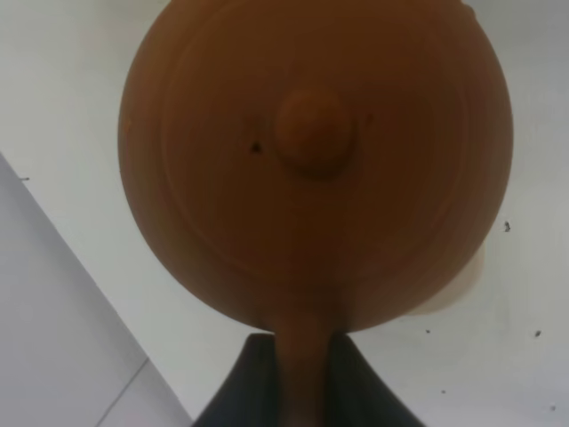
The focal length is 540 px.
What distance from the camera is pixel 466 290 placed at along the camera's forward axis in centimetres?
28.0

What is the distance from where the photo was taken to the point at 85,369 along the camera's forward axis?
1.466ft

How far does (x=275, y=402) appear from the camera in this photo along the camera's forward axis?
0.10 m

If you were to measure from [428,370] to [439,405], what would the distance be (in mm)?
35

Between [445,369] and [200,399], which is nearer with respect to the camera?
[445,369]

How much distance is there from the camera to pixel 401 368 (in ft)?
1.12

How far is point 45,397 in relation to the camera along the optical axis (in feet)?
1.39

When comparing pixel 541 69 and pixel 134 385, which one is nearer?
pixel 541 69

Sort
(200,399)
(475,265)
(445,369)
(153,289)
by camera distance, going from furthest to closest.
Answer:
(200,399), (153,289), (445,369), (475,265)

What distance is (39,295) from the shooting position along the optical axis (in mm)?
417

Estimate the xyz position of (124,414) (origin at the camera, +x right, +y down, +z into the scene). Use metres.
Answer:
(-0.146, 0.175, 0.484)

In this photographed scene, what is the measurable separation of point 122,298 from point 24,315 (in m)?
0.07

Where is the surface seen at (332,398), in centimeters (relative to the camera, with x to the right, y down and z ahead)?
(0.8, 3.4, 10.1)

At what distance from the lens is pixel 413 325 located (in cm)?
31.3

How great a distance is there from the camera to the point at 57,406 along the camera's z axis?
433 millimetres

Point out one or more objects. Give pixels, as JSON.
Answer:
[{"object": "brown teapot", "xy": [313, 170]}]

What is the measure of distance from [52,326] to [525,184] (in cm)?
35.6

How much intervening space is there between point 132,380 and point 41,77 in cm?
28.0
